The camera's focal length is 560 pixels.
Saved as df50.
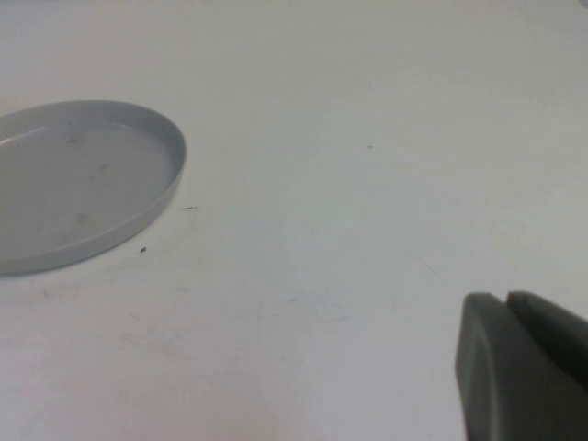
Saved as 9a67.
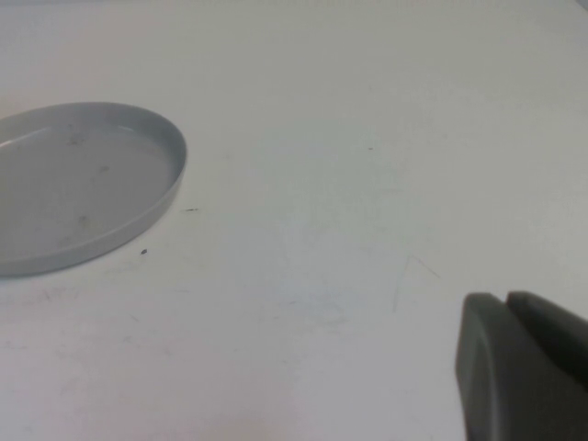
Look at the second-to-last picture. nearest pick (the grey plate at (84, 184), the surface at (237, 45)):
The grey plate at (84, 184)
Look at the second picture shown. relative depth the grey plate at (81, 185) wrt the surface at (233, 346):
113mm
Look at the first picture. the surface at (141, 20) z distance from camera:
664mm
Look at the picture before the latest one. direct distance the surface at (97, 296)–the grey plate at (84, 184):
116mm
